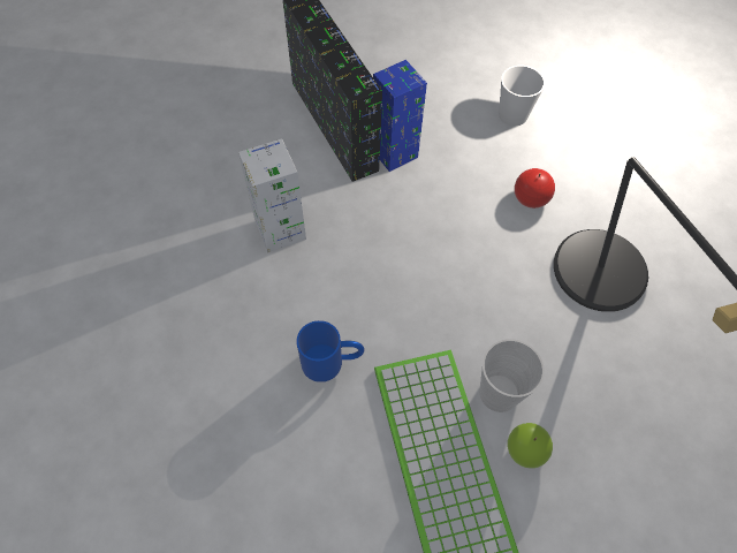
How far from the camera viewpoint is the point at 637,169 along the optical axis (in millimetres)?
972

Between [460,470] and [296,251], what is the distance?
47.2 centimetres

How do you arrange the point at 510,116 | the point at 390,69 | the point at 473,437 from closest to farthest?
the point at 473,437
the point at 390,69
the point at 510,116

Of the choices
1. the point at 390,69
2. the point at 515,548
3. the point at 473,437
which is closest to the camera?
the point at 515,548

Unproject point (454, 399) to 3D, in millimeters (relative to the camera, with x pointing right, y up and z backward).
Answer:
(135, -193, -1036)

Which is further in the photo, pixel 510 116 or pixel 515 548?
pixel 510 116

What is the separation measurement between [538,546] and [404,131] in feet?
2.360

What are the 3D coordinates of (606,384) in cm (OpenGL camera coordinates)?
(38.5, -17.5, -106.6)

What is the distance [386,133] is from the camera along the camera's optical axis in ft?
3.926

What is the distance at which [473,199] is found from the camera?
1243mm

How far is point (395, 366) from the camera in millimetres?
1062

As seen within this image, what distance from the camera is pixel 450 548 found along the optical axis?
92.6cm

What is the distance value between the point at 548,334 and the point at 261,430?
0.497 m

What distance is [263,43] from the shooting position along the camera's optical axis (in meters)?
1.443

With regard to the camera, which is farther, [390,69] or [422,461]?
[390,69]

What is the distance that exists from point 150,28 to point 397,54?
0.554 metres

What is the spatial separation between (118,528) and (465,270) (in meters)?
0.688

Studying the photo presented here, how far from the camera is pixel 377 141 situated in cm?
119.1

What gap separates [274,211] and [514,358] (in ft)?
1.482

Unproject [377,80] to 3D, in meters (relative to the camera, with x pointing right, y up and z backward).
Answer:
(0.015, 0.336, -1.125)

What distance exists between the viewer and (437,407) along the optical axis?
102.7cm

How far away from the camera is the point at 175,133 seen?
131.5 cm

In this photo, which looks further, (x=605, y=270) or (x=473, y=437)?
(x=605, y=270)
